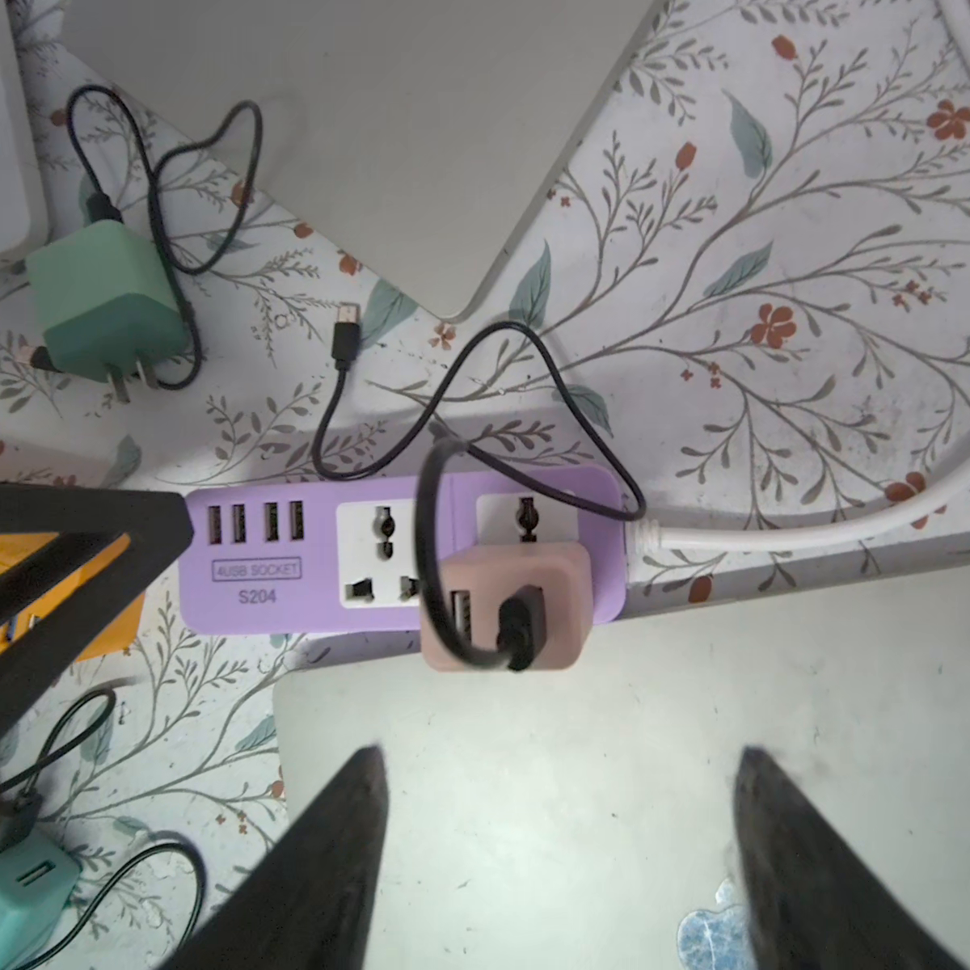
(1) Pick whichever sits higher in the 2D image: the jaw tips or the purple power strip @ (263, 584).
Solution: the purple power strip @ (263, 584)
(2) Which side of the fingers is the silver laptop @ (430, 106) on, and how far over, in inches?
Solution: left 2.0 inches
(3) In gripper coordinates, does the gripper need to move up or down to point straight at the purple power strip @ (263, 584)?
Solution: down
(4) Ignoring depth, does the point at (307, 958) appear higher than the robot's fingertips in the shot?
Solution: no
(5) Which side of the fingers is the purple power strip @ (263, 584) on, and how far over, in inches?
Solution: left 4.2 inches
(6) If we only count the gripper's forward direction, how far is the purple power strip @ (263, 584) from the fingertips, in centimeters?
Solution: 9.2 centimeters
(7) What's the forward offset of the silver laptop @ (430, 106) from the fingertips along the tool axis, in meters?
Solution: 0.180 meters
